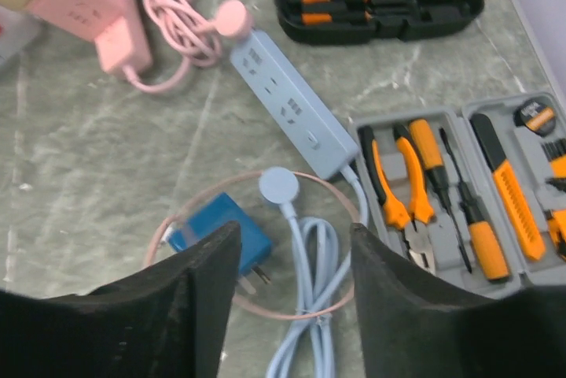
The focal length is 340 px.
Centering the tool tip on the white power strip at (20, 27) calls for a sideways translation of 11.5 inches to the left.
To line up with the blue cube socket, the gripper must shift left.
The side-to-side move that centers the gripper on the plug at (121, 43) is 7.1 inches to the left.
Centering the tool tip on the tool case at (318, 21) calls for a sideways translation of 0.7 inches to the right.
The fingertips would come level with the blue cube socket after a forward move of 3.1 inches.
